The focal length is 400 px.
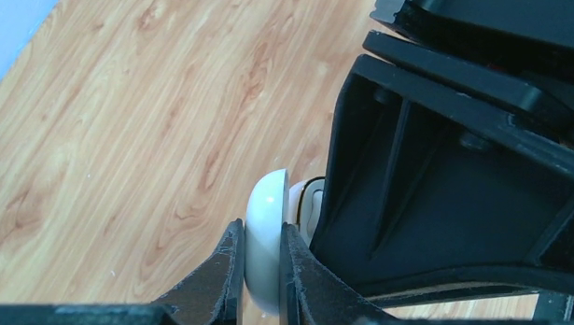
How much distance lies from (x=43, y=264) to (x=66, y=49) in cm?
29.8

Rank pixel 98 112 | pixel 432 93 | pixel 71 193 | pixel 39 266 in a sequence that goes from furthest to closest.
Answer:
pixel 98 112 > pixel 71 193 > pixel 39 266 > pixel 432 93

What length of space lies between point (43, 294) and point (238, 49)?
37.3cm

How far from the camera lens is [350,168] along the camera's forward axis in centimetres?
12.5

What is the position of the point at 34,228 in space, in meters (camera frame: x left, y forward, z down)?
(0.300, 0.459, 0.078)

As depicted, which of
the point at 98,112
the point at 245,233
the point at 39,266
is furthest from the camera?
the point at 98,112

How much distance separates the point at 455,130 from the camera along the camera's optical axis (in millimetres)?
98

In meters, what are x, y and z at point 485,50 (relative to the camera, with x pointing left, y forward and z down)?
(-0.044, 0.092, -0.025)

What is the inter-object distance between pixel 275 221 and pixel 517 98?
8.4 centimetres

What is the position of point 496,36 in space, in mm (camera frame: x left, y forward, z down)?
(-41, 83, -25)

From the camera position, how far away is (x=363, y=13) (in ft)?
1.754

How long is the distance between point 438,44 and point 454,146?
24 millimetres

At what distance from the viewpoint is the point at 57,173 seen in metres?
0.484

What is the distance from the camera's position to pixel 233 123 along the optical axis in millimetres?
489

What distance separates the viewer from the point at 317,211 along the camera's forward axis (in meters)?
0.149

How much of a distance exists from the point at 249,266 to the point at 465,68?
88mm

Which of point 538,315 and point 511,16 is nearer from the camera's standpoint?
point 511,16

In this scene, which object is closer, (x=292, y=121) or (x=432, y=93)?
(x=432, y=93)

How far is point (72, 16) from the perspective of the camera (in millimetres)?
575

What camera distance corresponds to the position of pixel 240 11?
0.553 m

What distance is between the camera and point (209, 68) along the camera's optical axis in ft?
1.712

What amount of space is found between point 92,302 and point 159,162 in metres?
0.172
